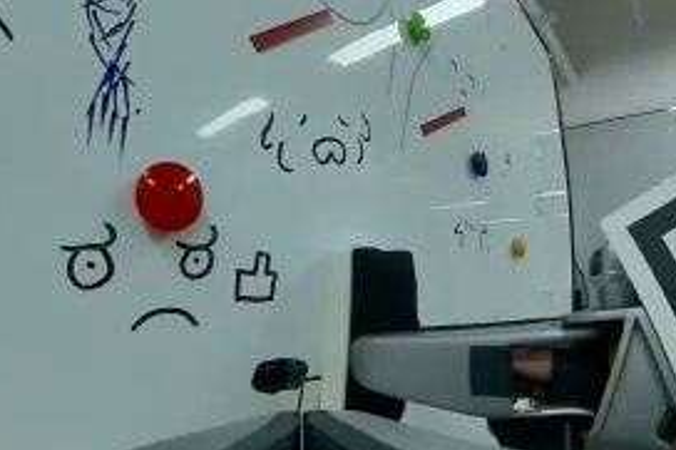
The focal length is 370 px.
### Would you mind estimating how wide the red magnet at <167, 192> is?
1 in

